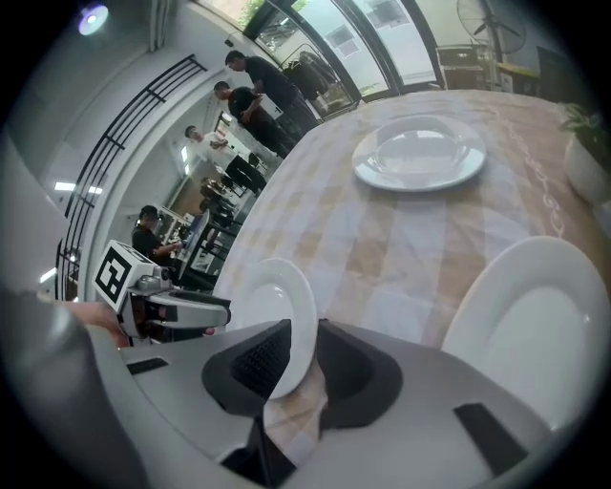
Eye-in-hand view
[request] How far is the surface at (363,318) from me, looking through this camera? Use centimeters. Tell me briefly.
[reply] Looks like 9.2 centimeters.
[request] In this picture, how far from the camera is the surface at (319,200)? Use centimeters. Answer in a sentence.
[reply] It's roughly 18.3 centimeters from the lens.
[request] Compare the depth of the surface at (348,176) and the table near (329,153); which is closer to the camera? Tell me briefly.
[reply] Closer: the surface at (348,176)
